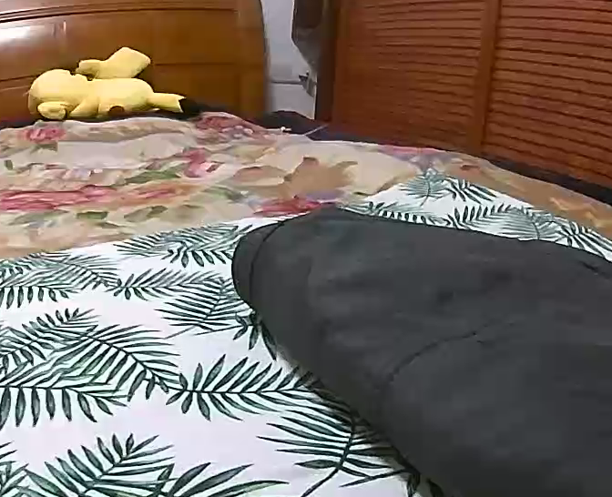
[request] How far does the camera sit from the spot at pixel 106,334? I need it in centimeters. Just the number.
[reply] 40.8
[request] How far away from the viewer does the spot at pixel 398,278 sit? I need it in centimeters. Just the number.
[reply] 33.5
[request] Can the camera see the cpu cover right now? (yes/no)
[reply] no
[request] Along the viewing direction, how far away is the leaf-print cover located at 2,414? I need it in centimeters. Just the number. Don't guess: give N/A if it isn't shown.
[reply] 30.0
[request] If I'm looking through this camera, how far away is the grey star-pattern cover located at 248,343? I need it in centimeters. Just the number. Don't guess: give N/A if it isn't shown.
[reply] N/A
